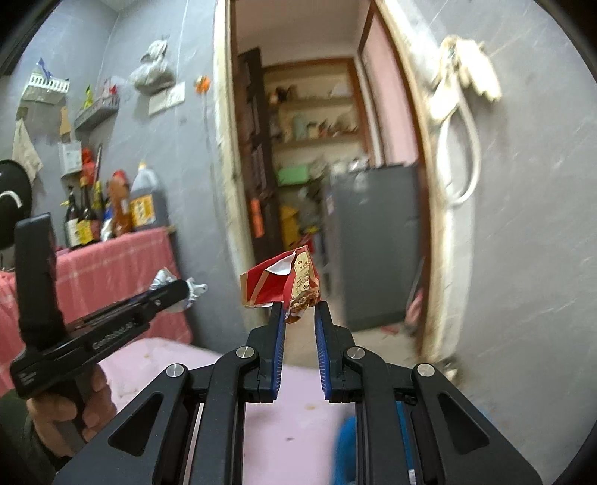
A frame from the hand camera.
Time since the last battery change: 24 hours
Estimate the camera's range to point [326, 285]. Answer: 5.6 feet
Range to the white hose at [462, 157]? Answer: 2.0 feet
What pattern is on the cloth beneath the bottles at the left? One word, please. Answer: Checked
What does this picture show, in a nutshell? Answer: It shows a black gripper holding up a red wrapper in a grey-walled room with an open doorway behind it.
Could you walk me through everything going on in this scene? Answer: A black gripper holds a crumpled red wrapper above a pale pink surface, while a hand at the left holds another black gripper device. Bottles stand on a cloth-covered table against a grey wall. An open doorway leads to another room with shelves and a grey cabinet-like object.
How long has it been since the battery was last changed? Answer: 24 hours
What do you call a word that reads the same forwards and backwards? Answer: It is called a palindrome.
